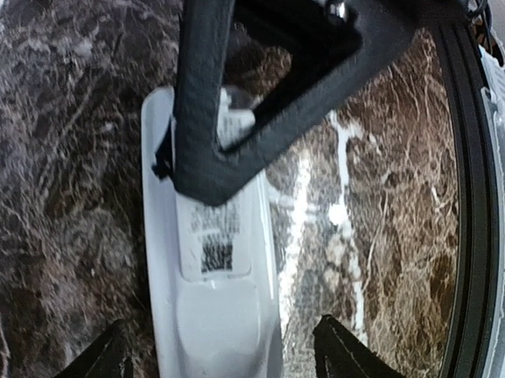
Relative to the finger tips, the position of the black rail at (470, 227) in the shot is higher.
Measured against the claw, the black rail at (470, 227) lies right.
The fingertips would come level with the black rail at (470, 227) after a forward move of 6.1 cm.
